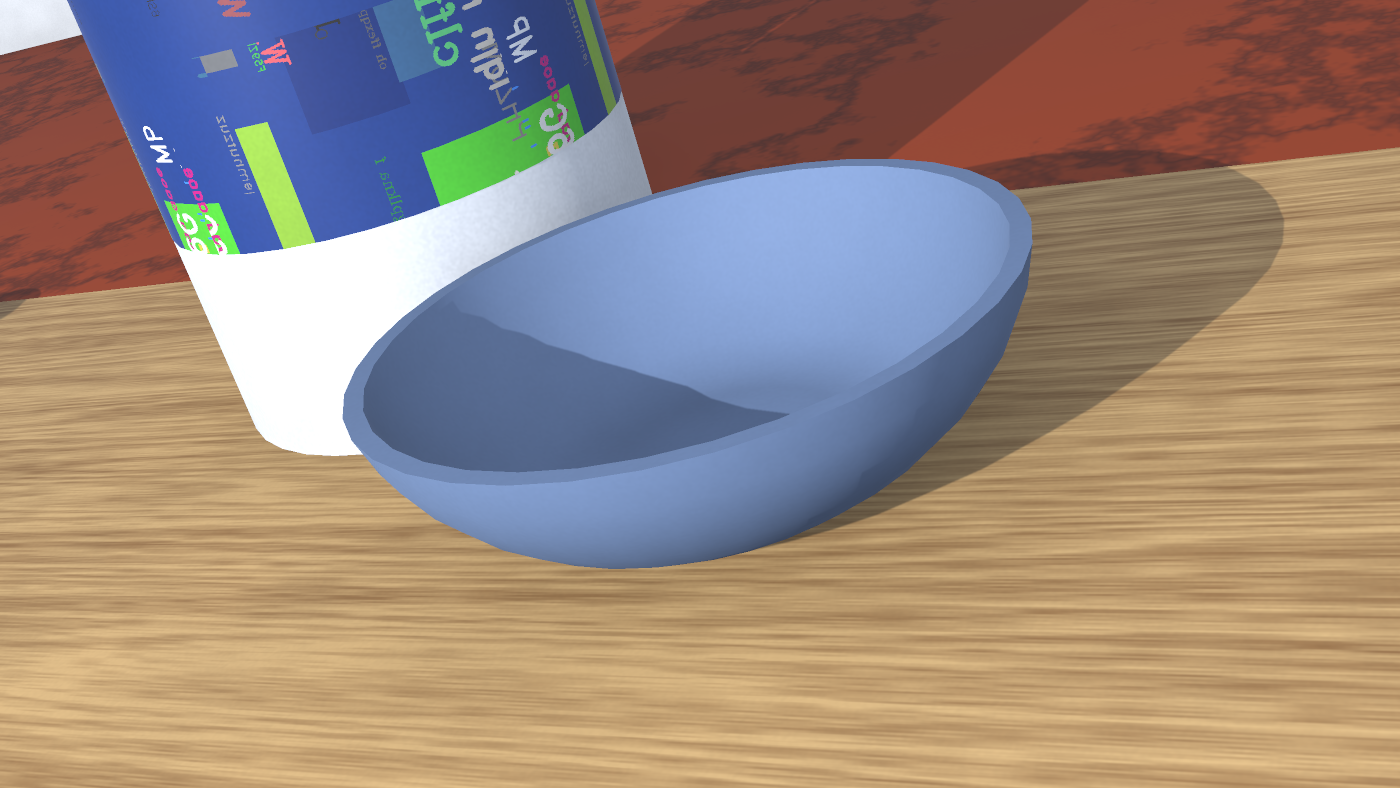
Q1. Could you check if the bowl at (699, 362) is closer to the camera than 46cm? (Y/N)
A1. Y

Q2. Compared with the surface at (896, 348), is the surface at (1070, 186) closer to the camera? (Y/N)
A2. N

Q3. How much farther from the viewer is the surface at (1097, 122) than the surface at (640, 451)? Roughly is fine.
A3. 9cm

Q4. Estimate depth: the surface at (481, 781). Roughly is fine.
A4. 19cm

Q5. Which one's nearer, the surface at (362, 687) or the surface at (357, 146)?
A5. the surface at (362, 687)

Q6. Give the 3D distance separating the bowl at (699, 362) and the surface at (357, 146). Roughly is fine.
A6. 7cm

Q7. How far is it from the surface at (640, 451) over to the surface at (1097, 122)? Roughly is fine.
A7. 15cm

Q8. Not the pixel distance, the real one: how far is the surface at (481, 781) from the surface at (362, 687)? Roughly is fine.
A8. 3cm

